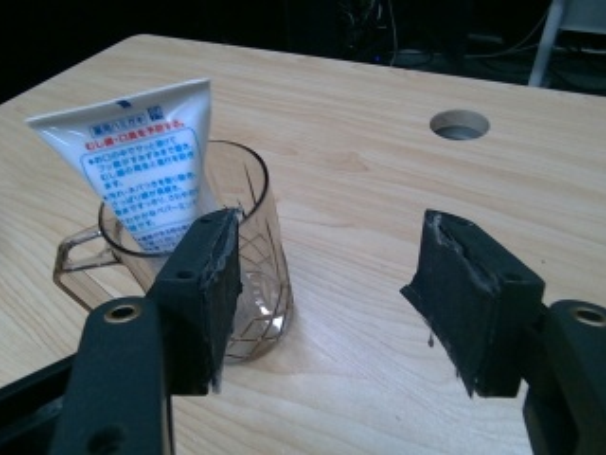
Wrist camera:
Estimate the distance between the camera and point [493, 67]. Roughly is fine. 1.75 meters
Point [512, 220] from the white printed tube at [146, 162], distance? Roughly is fine. 0.24 meters
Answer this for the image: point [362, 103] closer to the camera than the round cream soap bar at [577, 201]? I can't see the round cream soap bar here.
Quick check: how far is point [481, 19] from point [241, 433]? Roughly is fine. 2.17 meters
